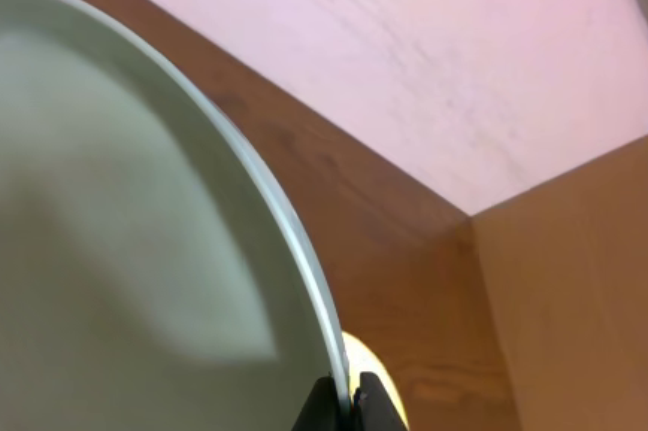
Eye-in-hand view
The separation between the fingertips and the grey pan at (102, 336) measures 7.2 centimetres.
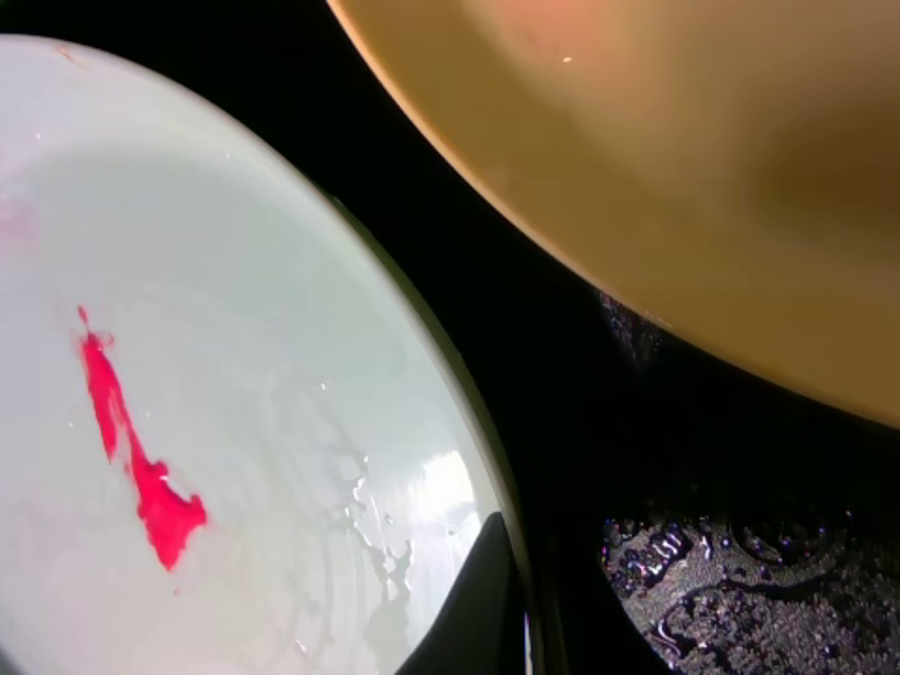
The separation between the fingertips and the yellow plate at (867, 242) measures 6.7 centimetres.
